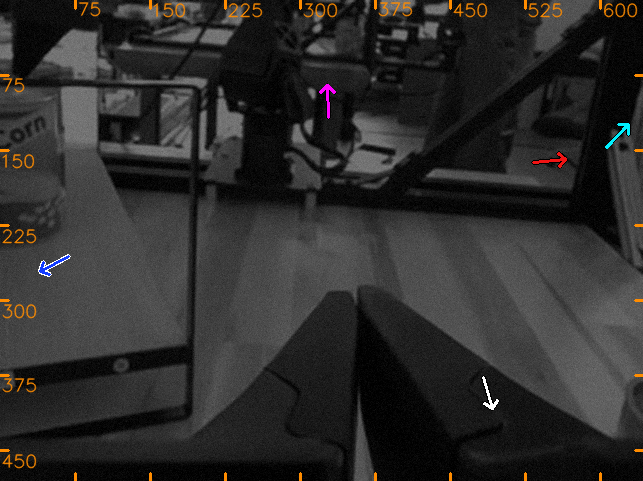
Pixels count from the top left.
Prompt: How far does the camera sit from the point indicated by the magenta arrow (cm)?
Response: 190.3 cm

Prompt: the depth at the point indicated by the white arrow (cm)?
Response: 6.6 cm

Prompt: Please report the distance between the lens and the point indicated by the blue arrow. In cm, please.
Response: 39.0 cm

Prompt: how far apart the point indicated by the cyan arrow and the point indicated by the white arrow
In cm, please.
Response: 68.6 cm

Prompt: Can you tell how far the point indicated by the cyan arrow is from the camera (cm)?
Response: 66.8 cm

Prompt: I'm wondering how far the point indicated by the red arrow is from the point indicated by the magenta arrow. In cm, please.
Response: 227.9 cm

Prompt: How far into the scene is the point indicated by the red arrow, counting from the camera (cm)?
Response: 371.2 cm

